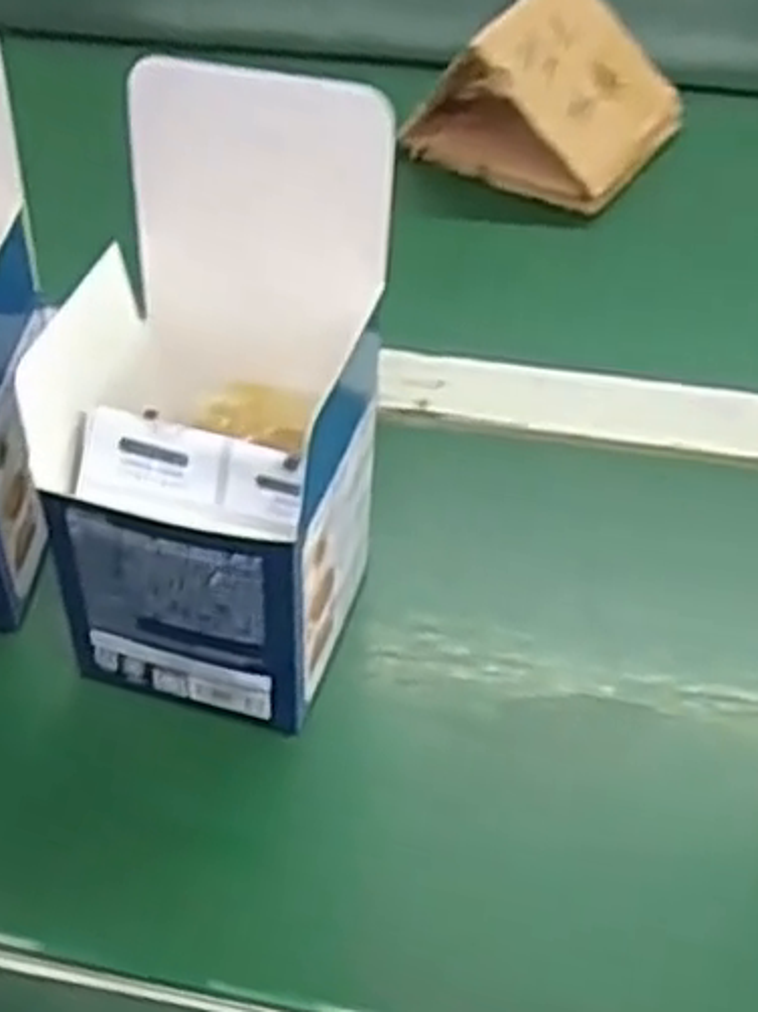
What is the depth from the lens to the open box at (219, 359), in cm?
39.6
